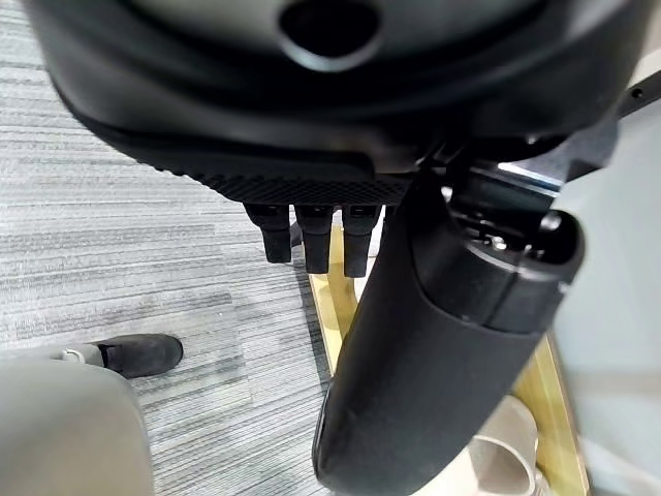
farther item, the spot at (305, 420) vs the spot at (317, 471): the spot at (305, 420)
camera range to the spot at (194, 428): 50.6 cm
camera range to the spot at (328, 460): 7.4 cm
depth diff the spot at (158, 422) - the spot at (69, 409): 33.8 cm
depth to the spot at (194, 155): 5.6 cm
Euclidean distance the spot at (305, 420) to the spot at (194, 155): 62.2 cm
